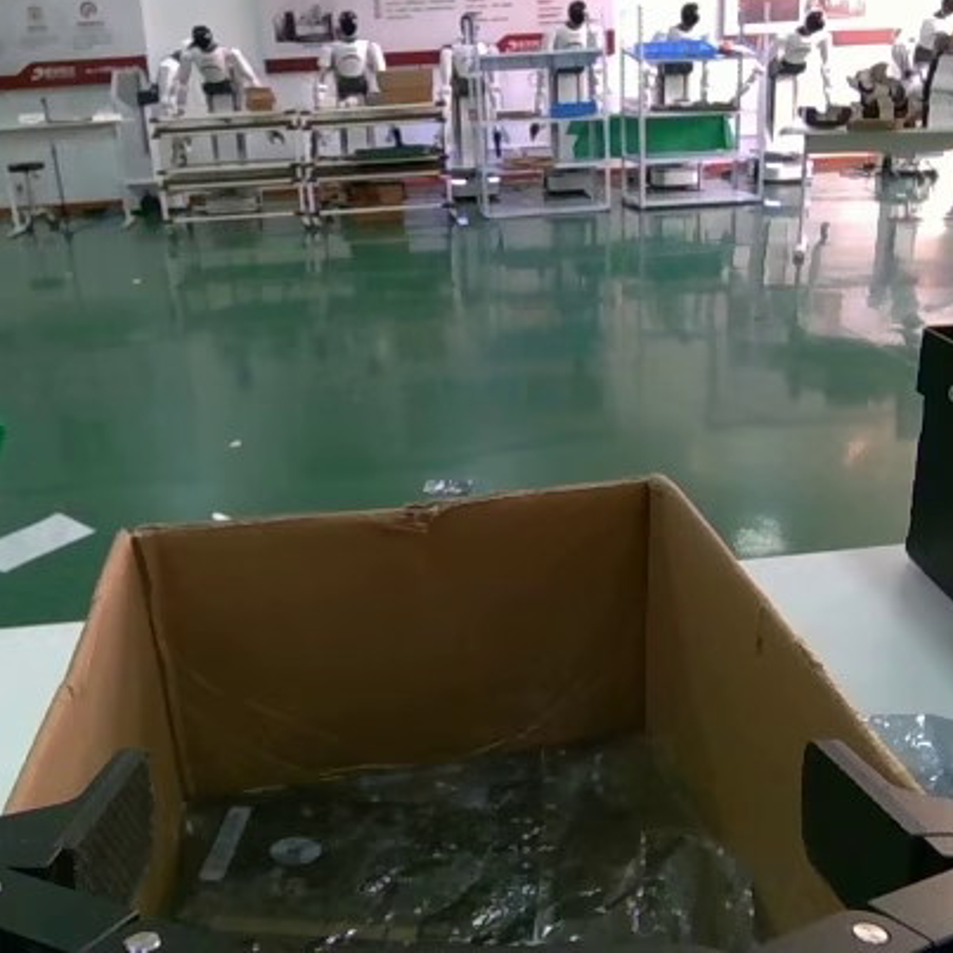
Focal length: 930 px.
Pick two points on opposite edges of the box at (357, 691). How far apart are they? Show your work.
Physical size ≈ 24.7 cm
Opposite edges: (63, 683), (851, 707)
Apparent size = √((851 - 63)² + (707 - 683)²) = 788 px
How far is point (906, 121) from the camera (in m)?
4.41
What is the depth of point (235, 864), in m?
0.39
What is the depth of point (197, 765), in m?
0.43
